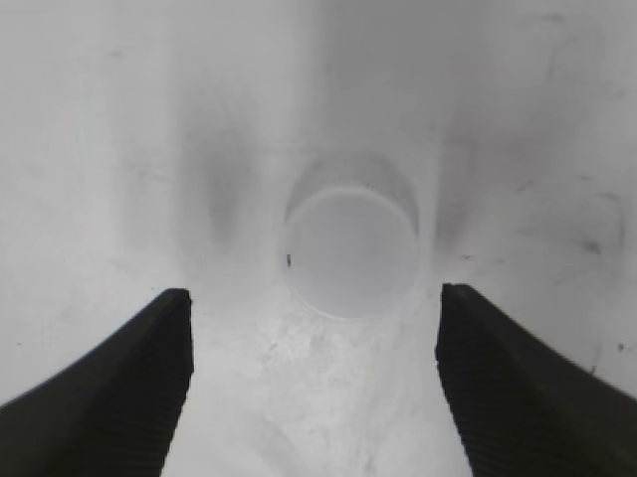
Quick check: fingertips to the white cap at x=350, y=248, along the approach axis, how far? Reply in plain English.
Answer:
Measured along the approach axis, the fingertips are short of the white cap at x=350, y=248 by 1.1 inches.
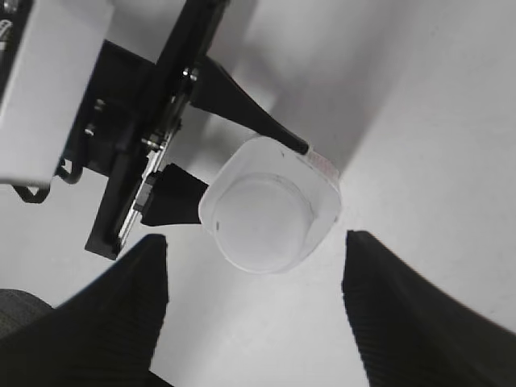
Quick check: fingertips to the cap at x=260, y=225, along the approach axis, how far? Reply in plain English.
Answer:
Measured along the approach axis, the fingertips are short of the cap at x=260, y=225 by 1.3 inches.
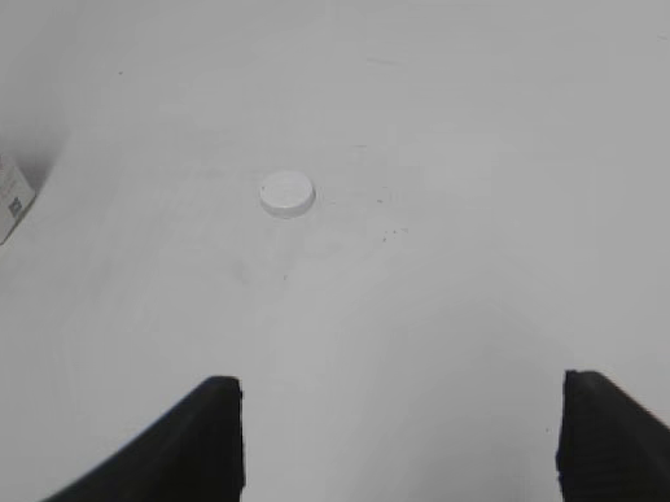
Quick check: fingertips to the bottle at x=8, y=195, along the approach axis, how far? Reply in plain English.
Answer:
Measured along the approach axis, the fingertips are short of the bottle at x=8, y=195 by 13.2 inches.
